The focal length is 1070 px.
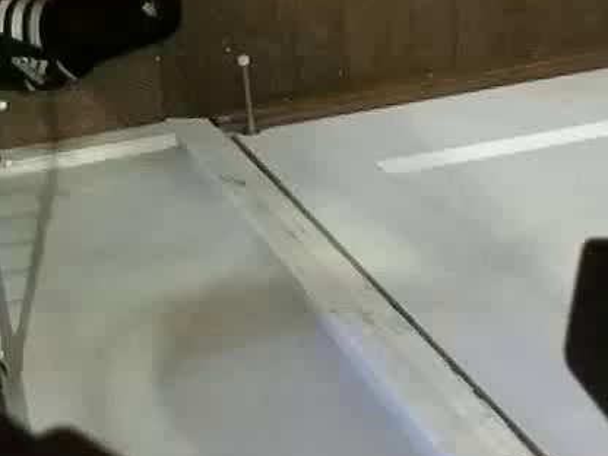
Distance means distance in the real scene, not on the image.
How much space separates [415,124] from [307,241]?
0.776 feet

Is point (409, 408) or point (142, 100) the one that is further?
point (142, 100)

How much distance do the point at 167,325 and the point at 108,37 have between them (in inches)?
11.34

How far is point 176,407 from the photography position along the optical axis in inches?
25.60

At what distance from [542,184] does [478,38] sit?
8.37 inches

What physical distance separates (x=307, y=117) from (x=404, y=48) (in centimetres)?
11.1

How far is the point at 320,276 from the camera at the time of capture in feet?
2.564

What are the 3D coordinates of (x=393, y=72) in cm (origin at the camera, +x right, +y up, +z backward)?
(8.1, 14.8, -104.7)

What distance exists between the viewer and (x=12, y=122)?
940 mm

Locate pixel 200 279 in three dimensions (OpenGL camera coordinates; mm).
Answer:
(-75, -38, -777)

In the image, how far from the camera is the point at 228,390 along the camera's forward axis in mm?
666

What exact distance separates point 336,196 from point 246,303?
6.90 inches

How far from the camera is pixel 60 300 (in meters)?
0.753

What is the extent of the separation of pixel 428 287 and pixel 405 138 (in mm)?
244

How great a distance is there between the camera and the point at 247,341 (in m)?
0.713

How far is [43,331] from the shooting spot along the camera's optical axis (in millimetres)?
721

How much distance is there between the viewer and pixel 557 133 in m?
0.990

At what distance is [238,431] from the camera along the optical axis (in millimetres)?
635

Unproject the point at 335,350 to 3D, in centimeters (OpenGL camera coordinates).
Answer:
(1.8, -7.8, -70.7)
